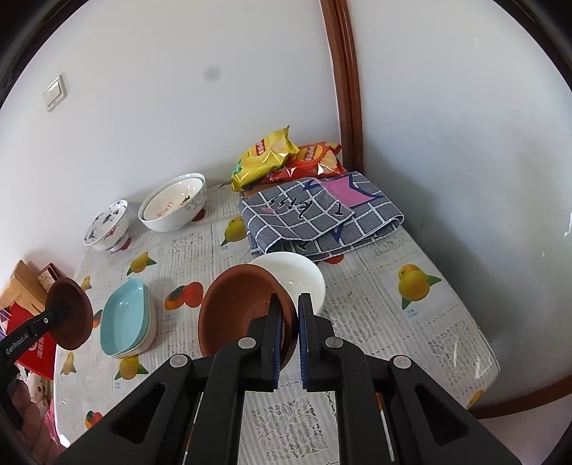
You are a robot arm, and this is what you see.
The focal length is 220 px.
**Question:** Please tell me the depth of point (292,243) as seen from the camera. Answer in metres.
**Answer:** Estimated at 0.362 metres.

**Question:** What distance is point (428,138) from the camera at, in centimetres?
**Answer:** Its depth is about 35.0 centimetres.

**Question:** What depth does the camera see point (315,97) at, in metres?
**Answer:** 0.531 metres or so.

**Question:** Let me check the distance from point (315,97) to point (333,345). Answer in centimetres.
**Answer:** It's about 64.9 centimetres.

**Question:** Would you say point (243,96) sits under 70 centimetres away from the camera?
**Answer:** yes

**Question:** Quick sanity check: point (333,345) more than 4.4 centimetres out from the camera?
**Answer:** yes

